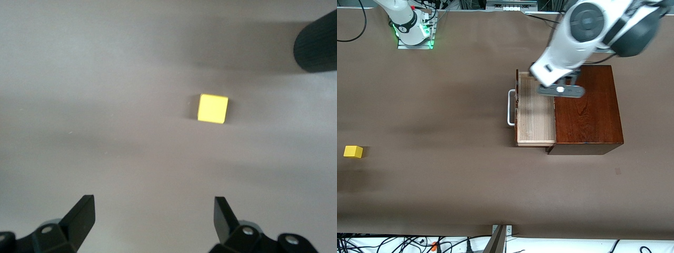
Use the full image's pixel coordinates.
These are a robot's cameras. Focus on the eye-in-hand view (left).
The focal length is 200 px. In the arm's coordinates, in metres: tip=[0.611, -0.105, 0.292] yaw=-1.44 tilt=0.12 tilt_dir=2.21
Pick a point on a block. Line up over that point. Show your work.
Block: at (213, 109)
Where the gripper would land: (177, 130)
Error right in the image ~ 0.071 m
Error up in the image ~ 0.053 m
Image right, in the arm's axes = (cos(yaw), sin(yaw)) = (cos(-1.44), sin(-1.44)) = (0.130, -0.991)
Image up, in the arm's axes = (-sin(yaw), cos(yaw)) = (0.991, 0.130)
Move = error right * image right + error up * image up = 0.071 * (0.130, -0.991) + 0.053 * (0.991, 0.130) = (0.062, -0.063) m
Goal = tip + move = (0.611, -0.105) + (0.062, -0.063) = (0.673, -0.168) m
Length of the move = sqrt(0.062**2 + (-0.063)**2) = 0.088 m
Lined up already (within 0.02 m)? 0.088 >= 0.02, so no
